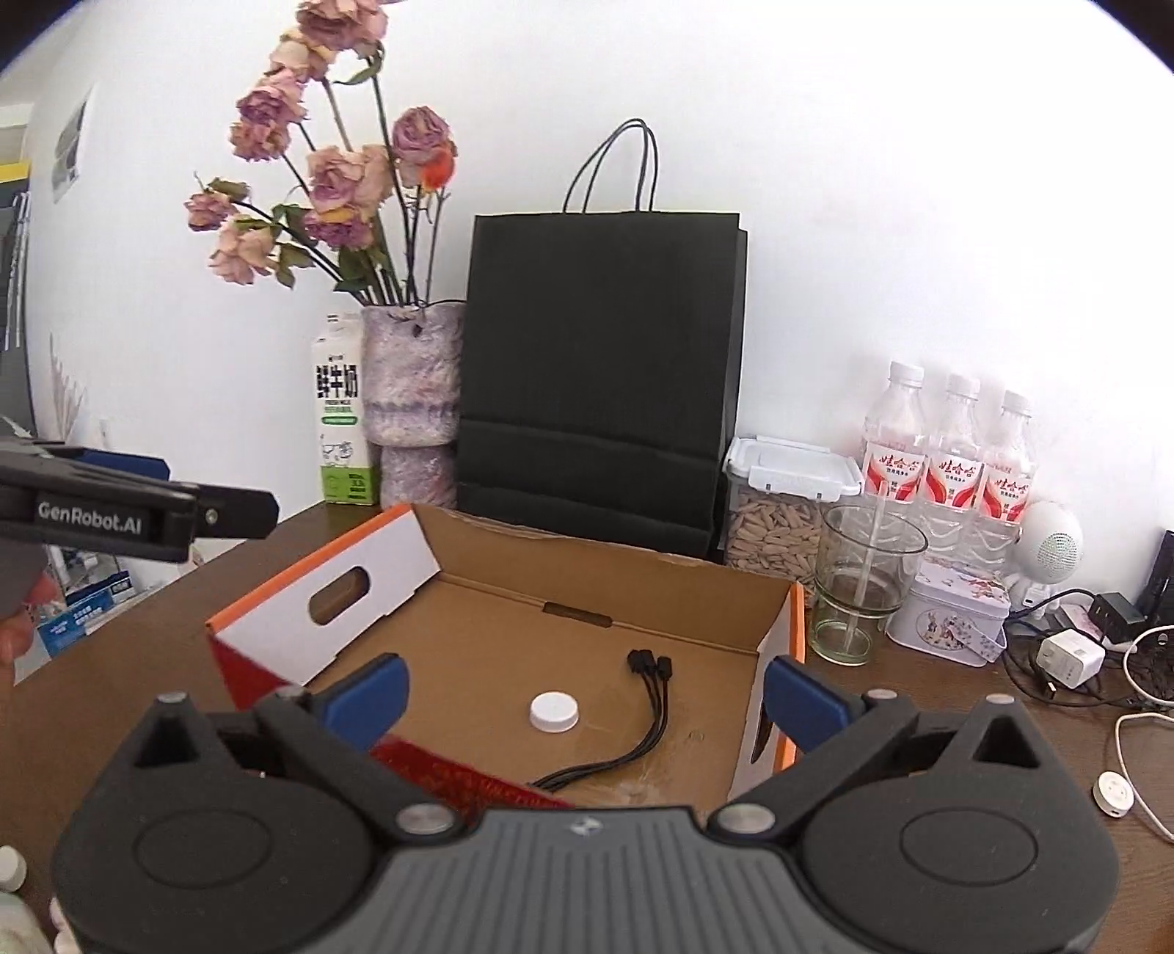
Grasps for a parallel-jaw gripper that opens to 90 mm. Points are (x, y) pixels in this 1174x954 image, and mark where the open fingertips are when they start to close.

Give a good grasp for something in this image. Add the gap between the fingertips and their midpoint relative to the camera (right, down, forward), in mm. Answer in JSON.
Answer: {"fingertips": [[546, 753], [558, 686]], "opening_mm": 62, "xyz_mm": [-23, 118, 331]}

